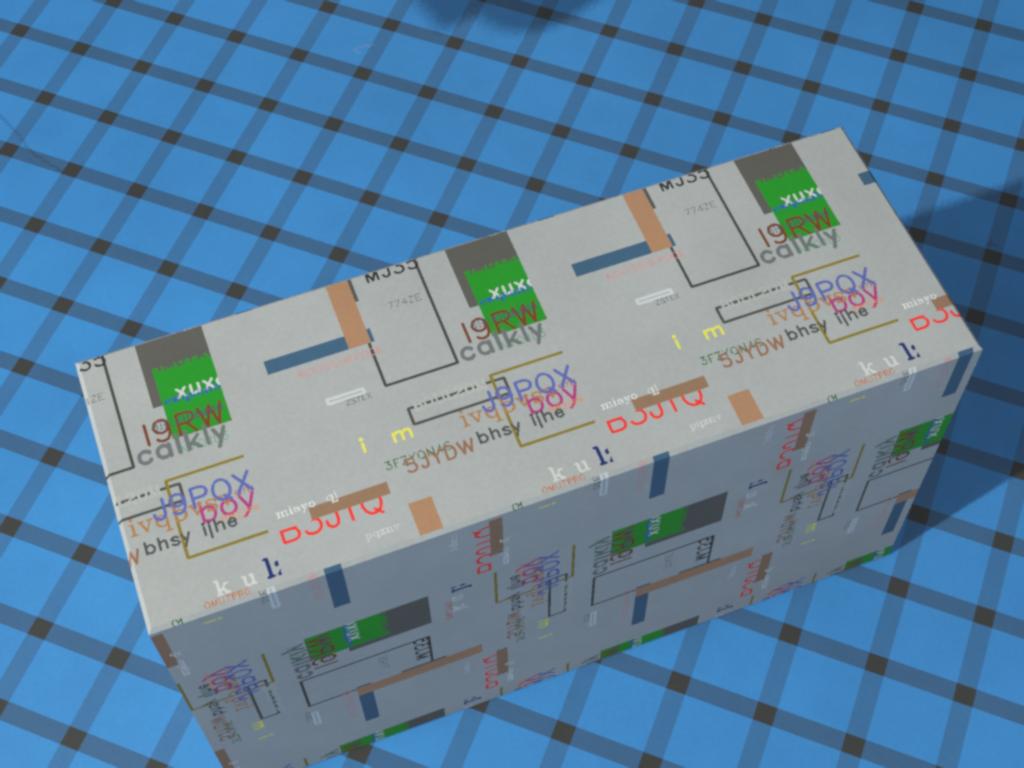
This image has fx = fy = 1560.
1. Can you measure the spot at x=505, y=690 to the box at pixel x=526, y=449? In centimetres, please. Round it. Number only.
9
2. The box at pixel x=526, y=449 closer than the spot at x=790, y=735? Yes or no?
Yes.
3. For the spot at x=505, y=690 and the spot at x=419, y=627, whose distance to the camera is larger?
spot at x=505, y=690
4. Which is closer to the camera if you compare the spot at x=746, y=300 and the spot at x=1, y=755?
spot at x=746, y=300
5. Estimate the real-world distance between the spot at x=408, y=435 and the spot at x=790, y=735. In centimetres, please. Round it. Number only.
13
6. How far from the spot at x=419, y=627 is the spot at x=540, y=466? In centimetres, please. Round it. Number only.
5
